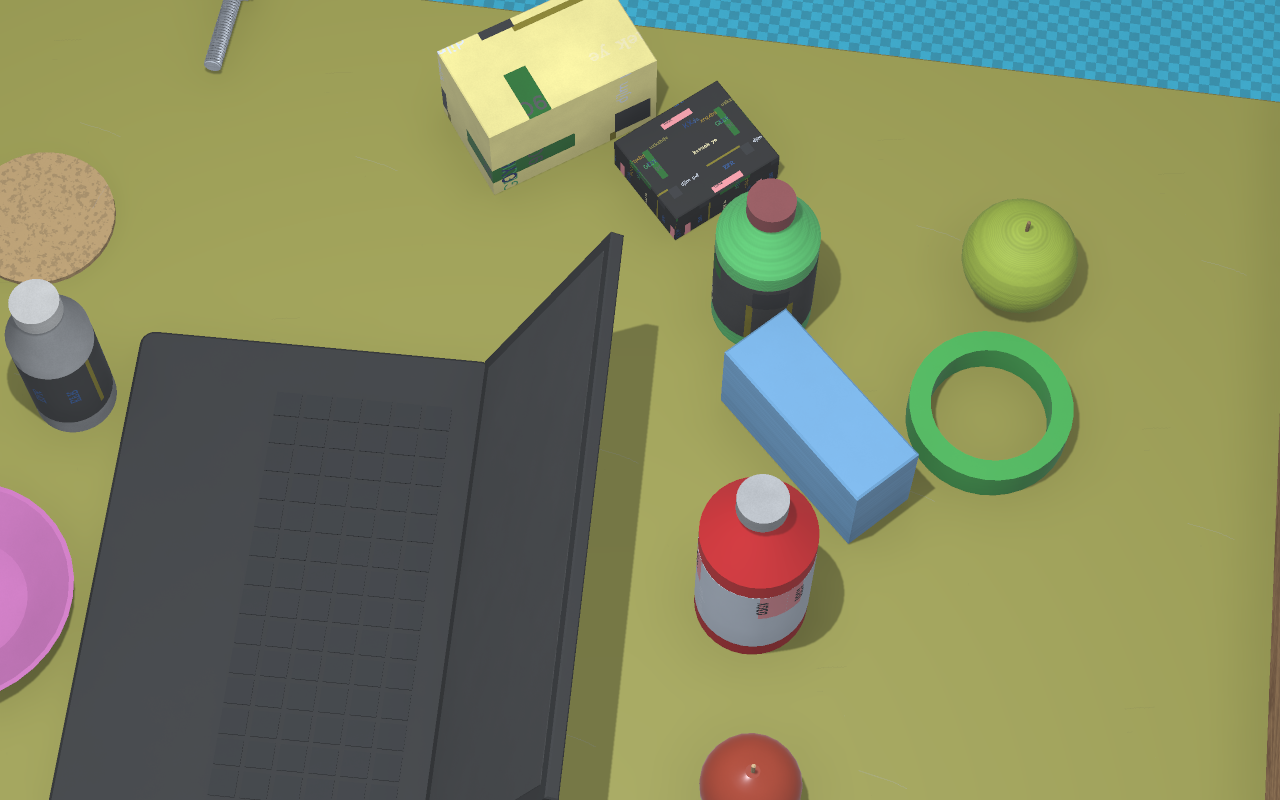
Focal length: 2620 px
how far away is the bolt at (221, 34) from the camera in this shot 175 centimetres.
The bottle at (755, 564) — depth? 148 centimetres.
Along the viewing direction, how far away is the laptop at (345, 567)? 160 centimetres.
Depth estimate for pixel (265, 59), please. 177 centimetres.
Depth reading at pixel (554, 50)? 168 centimetres.
